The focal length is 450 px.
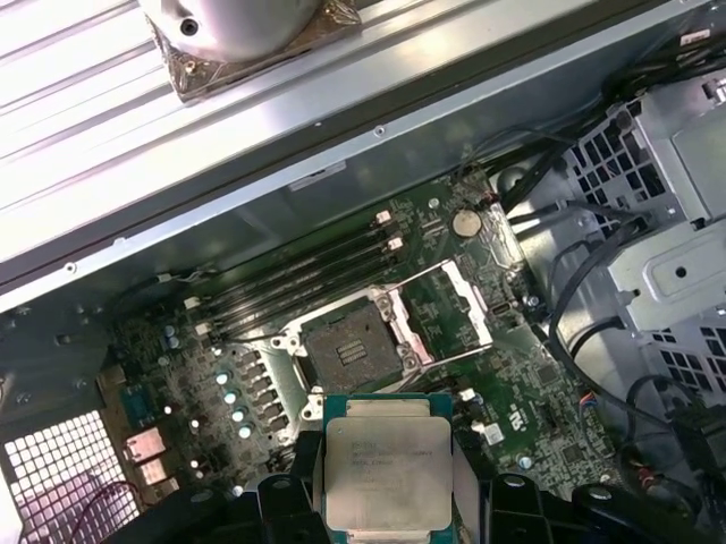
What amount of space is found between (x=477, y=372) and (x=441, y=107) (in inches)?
7.96

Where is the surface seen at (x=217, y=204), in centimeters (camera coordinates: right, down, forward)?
(-5.8, -2.9, 18.2)

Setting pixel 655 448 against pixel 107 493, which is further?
pixel 655 448

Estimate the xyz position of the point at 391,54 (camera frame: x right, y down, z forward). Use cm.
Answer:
(2.6, -18.0, 36.3)

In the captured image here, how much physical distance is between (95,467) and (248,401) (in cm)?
10.0

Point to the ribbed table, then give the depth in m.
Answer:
(68, 149), 0.362 m

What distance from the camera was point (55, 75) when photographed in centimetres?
36.5

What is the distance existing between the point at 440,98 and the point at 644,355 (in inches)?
10.77

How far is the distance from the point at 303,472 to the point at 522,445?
9.56 inches

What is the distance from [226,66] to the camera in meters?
0.355

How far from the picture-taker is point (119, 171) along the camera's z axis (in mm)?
361

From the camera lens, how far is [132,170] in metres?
0.361

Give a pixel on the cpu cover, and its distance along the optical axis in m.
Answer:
(448, 312), 0.326 m

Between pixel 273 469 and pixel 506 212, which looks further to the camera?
pixel 506 212

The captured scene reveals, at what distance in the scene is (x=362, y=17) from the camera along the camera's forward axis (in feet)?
1.202

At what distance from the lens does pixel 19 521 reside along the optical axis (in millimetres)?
192

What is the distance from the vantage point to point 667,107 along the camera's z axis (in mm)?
251

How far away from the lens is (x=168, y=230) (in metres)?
0.182

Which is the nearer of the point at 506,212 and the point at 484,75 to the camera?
the point at 484,75
